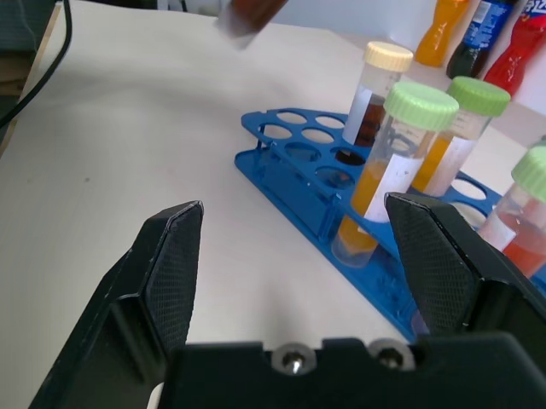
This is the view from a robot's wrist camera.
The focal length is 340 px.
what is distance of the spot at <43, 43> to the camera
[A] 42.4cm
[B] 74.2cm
[A]
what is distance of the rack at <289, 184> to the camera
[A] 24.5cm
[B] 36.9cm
[A]
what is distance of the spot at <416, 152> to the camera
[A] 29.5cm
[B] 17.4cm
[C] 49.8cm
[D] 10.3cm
[B]
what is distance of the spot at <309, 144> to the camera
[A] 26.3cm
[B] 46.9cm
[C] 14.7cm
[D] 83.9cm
[A]
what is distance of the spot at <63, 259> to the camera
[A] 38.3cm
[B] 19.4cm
[B]
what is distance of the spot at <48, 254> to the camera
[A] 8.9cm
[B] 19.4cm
[B]
